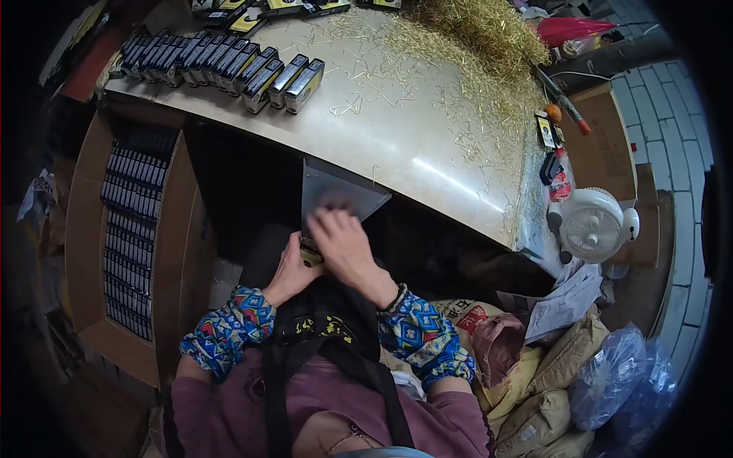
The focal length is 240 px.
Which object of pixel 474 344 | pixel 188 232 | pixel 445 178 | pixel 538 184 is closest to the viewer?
pixel 445 178

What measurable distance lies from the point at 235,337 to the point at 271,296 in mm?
96

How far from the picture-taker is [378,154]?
0.35m

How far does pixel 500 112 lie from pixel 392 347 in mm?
548

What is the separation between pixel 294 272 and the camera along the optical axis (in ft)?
1.25

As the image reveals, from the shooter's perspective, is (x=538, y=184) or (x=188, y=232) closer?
(x=188, y=232)

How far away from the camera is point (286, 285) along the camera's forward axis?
0.37m

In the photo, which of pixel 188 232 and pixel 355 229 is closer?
pixel 355 229

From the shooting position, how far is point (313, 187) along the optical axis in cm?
36.9

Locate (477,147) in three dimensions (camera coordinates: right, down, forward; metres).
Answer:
(0.230, -0.153, 0.409)

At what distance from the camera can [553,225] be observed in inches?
19.58

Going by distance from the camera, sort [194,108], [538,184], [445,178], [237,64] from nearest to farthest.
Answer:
[237,64] < [194,108] < [445,178] < [538,184]

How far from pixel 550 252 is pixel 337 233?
580mm

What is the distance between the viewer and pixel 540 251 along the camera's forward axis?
463 mm

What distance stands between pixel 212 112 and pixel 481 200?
1.639ft

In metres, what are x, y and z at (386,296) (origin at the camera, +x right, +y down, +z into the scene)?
(0.038, 0.112, 0.350)

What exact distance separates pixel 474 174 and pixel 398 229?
2.435 ft

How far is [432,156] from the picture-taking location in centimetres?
38.1

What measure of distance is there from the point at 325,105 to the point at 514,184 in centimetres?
42.6

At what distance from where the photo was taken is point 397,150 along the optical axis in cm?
36.3

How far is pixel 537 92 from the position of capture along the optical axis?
1.589 feet

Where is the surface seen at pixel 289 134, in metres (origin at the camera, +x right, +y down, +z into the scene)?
(-0.105, -0.132, 0.314)
